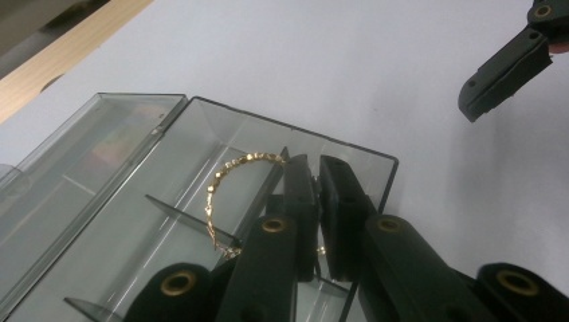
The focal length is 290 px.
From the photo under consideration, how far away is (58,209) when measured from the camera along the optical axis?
19.4 cm

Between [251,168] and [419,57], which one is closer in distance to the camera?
[251,168]

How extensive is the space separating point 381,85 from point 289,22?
12.0 cm

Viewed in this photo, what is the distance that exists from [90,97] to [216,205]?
171 mm

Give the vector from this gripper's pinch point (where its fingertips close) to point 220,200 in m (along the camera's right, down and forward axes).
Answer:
(-0.050, 0.017, 0.069)

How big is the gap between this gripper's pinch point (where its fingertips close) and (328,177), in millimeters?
24

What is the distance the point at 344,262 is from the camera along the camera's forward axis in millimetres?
79

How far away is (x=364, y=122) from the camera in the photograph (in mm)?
207

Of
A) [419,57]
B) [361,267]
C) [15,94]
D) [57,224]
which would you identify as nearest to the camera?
[361,267]

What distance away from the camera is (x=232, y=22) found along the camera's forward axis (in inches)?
11.57

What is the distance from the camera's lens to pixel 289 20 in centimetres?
28.5

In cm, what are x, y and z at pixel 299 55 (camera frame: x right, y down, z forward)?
(1.3, -9.2, 25.4)

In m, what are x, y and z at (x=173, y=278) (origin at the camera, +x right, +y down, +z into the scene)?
(-0.022, 0.024, 0.058)

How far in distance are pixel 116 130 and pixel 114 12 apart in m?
0.239

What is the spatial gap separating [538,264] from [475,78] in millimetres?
101

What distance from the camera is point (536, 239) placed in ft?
0.503

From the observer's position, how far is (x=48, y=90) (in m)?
0.266

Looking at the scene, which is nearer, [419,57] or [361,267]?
[361,267]

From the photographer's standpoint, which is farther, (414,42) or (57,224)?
(414,42)

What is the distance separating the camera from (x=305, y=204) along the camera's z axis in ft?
0.258

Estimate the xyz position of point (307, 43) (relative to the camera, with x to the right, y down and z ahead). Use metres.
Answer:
(0.021, -0.106, 0.262)

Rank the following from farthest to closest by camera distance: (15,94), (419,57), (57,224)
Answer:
(15,94)
(419,57)
(57,224)

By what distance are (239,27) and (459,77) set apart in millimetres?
202

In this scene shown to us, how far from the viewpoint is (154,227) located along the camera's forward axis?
17.7cm

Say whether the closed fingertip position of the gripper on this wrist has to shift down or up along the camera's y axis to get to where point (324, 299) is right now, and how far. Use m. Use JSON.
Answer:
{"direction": "down", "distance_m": 0.063}

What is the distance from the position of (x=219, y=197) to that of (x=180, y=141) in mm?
56

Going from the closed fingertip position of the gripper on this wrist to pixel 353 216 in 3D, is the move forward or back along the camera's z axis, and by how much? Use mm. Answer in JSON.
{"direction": "back", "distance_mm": 37}
